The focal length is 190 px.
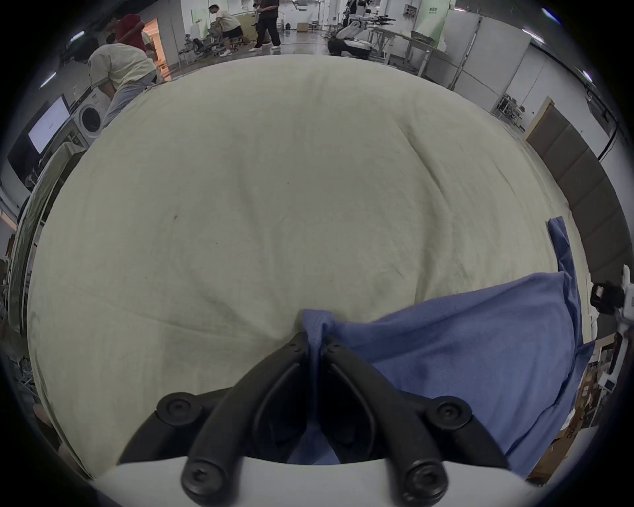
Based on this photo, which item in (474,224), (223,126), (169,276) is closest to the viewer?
(169,276)

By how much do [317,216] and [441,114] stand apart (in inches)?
13.82

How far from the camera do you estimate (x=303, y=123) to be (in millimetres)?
164

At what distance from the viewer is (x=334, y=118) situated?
0.568 ft

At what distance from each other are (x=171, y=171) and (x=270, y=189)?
0.113 m

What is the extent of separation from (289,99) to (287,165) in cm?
14.8

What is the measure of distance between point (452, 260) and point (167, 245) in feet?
0.678

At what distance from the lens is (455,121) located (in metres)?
0.233

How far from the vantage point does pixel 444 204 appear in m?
0.134

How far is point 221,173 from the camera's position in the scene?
13.2cm

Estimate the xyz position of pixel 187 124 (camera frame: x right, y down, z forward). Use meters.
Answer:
(-0.172, -0.174, 0.170)

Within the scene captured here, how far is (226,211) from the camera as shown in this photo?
0.118 meters

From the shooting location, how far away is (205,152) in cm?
14.3

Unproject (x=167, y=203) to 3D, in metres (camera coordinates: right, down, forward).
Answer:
(-0.123, -0.043, 0.120)

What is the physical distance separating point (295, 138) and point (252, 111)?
8.9 centimetres

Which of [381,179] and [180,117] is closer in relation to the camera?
[381,179]

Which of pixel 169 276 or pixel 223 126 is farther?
pixel 223 126

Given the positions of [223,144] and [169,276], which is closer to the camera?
[169,276]

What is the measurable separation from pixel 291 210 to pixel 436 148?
0.636 feet

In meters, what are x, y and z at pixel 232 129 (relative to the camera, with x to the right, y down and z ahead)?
(-0.090, -0.134, 0.159)

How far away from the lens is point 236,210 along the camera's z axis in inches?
4.68

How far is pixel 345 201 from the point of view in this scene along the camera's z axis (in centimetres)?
12.5

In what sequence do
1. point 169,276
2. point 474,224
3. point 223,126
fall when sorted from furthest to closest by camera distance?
point 223,126, point 474,224, point 169,276
